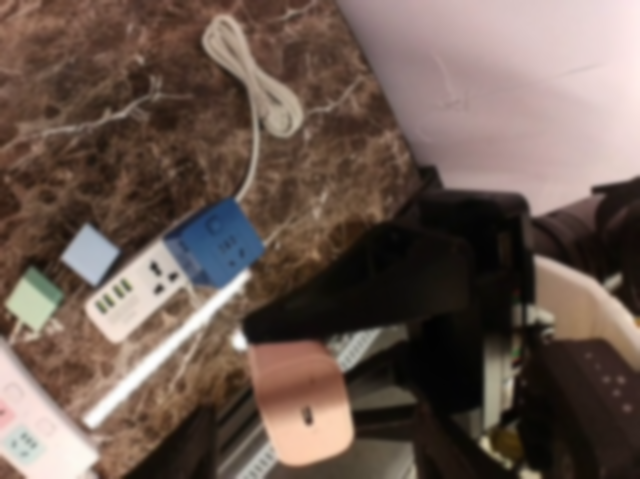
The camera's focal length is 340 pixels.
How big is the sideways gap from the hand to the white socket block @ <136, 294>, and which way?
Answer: left 16.3 cm
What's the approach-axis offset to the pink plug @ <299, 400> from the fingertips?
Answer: 0.6 cm
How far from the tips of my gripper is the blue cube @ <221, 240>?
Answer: 20.8 cm
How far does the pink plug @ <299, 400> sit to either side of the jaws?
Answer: left 0.6 cm
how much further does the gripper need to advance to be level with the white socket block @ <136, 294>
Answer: 17.5 cm
